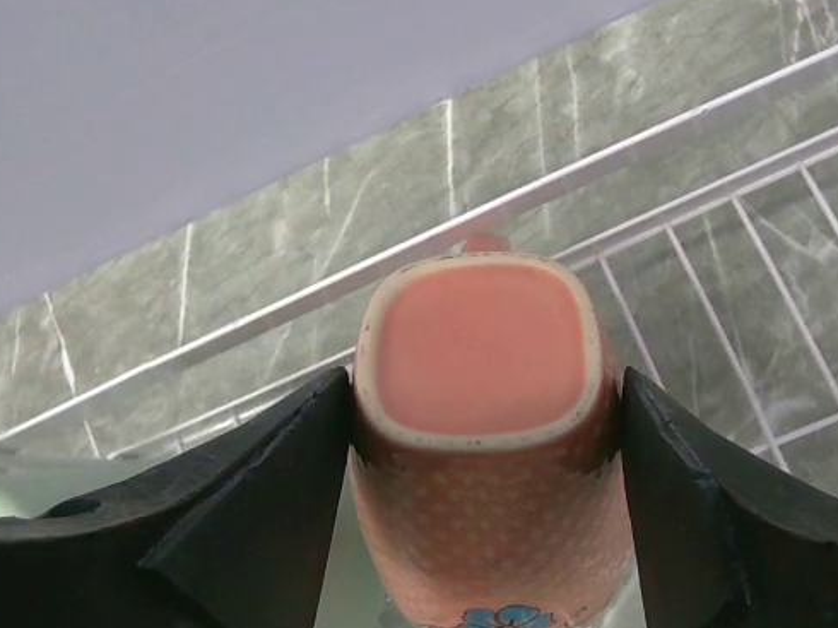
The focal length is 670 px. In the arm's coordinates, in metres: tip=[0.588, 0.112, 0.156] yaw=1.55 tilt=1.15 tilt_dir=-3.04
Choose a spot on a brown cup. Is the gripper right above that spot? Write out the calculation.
Brown cup: at (481, 466)
Where the gripper would land: (482, 391)
Offset right in the picture ≈ 0.006 m
Offset up in the picture ≈ -0.017 m
Picture right, in the arm's axes = (cos(yaw), sin(yaw)) = (cos(1.55), sin(1.55)) = (0.021, 1.000)
Picture up, in the arm's axes = (-sin(yaw), cos(yaw)) = (-1.000, 0.021)
Move = offset right · picture right + offset up · picture up = 0.006 · (0.021, 1.000) + (-0.017) · (-1.000, 0.021) = (0.017, 0.006) m
New position = tip + move = (0.588, 0.112) + (0.017, 0.006) = (0.605, 0.118) m
Length of the move = √(0.017² + 0.006²) = 0.018 m
Lined up (within 0.02 m)? 0.018 < 0.02, so yes
